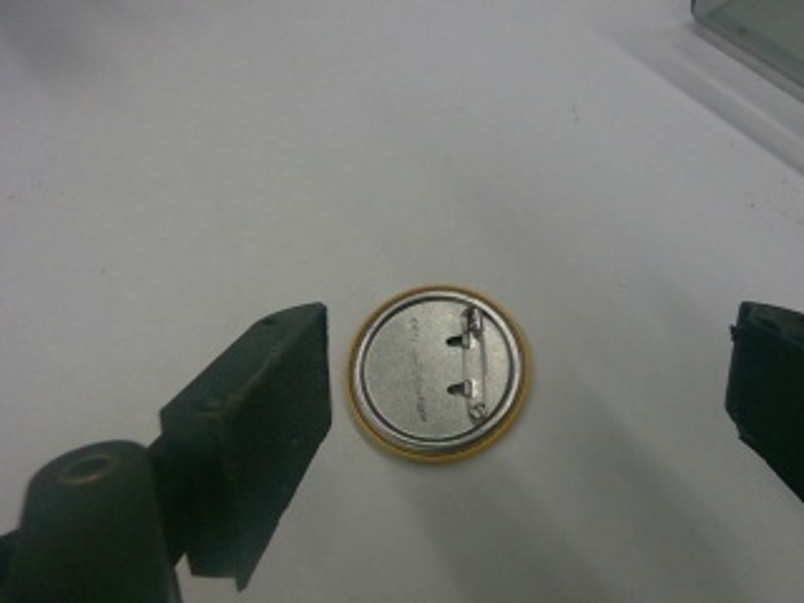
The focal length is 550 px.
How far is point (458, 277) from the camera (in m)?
0.146
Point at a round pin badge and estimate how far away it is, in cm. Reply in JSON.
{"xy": [440, 373], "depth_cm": 13.2}
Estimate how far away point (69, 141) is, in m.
0.169
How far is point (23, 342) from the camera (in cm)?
14.0
